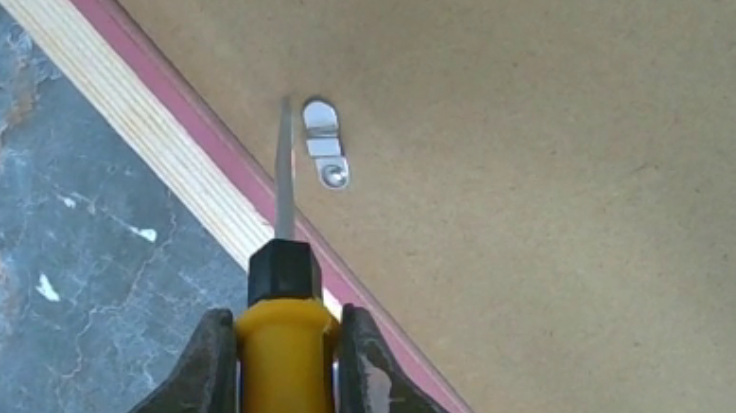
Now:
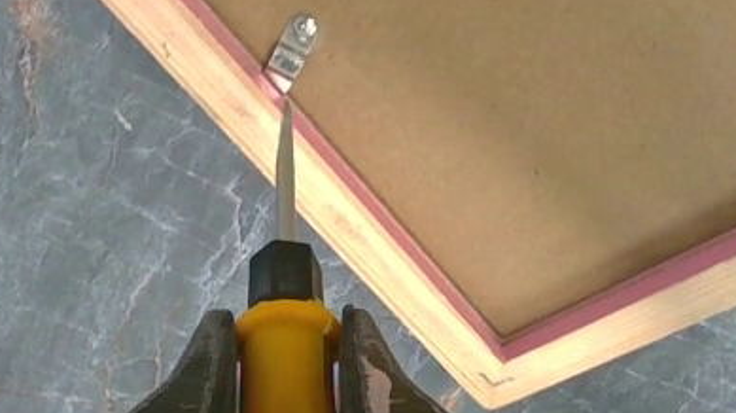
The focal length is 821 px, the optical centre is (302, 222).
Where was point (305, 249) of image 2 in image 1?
moved
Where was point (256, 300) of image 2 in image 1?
on the gripper
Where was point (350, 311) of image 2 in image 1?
on the gripper
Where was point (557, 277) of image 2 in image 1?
out of view
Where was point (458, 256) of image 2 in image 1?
out of view
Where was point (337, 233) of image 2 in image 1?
out of view
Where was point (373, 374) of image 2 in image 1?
on the gripper
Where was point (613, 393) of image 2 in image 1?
out of view
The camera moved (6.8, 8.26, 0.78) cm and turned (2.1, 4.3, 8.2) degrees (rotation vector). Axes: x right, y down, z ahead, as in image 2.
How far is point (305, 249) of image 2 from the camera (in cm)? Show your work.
Match in image 1: it moved, so can't triangulate
Depth by eye ≈ 14.5 cm
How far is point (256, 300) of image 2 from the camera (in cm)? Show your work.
Match in image 1: it moves with the camera, so can't triangulate
Depth by eye ≈ 13.7 cm
